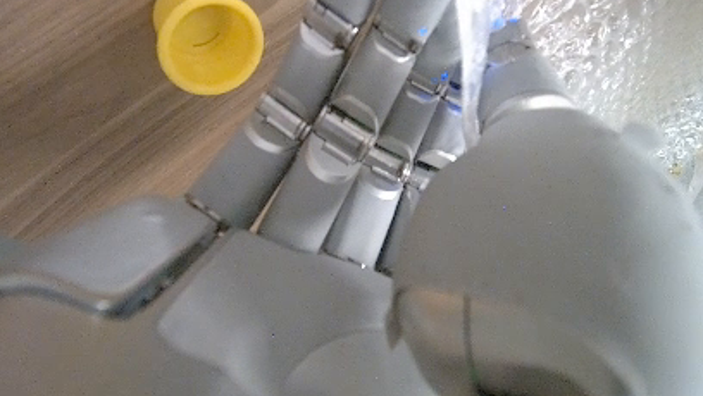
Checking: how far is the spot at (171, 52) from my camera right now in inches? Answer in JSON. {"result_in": 7.8}
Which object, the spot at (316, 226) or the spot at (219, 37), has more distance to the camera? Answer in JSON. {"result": "spot at (219, 37)"}
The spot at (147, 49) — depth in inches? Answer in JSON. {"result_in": 8.7}
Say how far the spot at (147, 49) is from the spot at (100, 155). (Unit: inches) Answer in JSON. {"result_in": 3.0}
